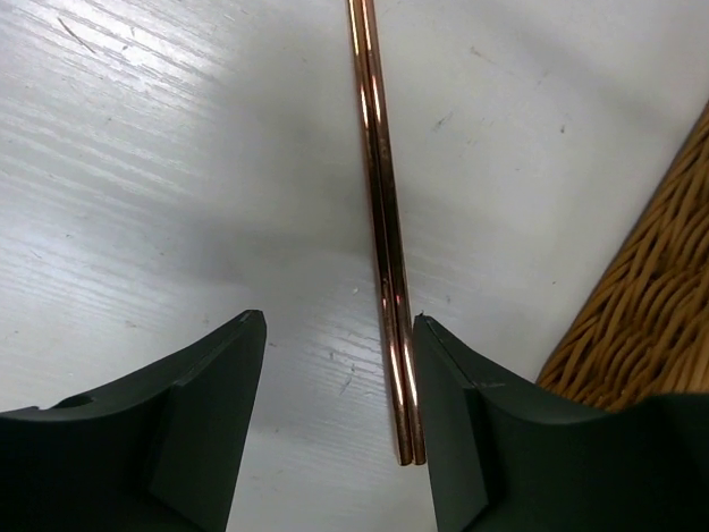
1. The spot at pixel [431, 74] is further than the spot at pixel [53, 438] by how much?
10.7 cm
2. The spot at pixel [431, 74] from the spot at pixel [382, 301], distance?
8.4 cm
3. Which sits further from the lens, the spot at pixel [304, 70] or the spot at pixel [542, 279]?
The spot at pixel [542, 279]
4. Depth reading at the spot at pixel [490, 116]?
16.2 cm
5. Could you estimate how far the spot at pixel [382, 301] is from the camera?
17.6 cm
6. Estimate the camera's range to the spot at pixel [664, 83].
17.3 cm
7. How far off is the spot at pixel [490, 116] from the spot at pixel [53, 438]?
15.9 cm
